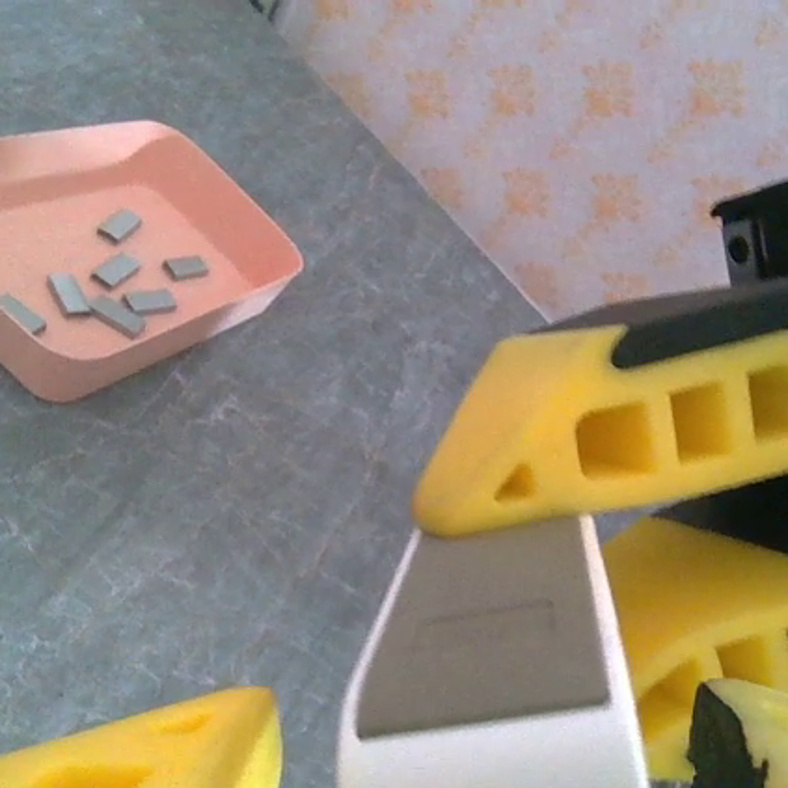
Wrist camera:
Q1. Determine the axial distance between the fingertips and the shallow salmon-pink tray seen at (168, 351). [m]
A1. about 0.305 m

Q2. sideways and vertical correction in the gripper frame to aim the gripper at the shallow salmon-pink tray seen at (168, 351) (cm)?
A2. left by 17.1 cm / down by 5.2 cm

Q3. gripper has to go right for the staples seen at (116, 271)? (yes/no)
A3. no

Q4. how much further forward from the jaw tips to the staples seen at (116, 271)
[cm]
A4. about 34.1 cm

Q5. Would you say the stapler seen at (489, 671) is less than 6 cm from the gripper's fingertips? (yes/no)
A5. yes

